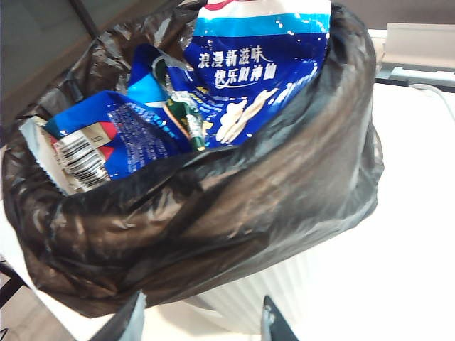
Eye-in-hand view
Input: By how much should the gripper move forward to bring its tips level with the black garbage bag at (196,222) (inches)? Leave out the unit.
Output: 1.5
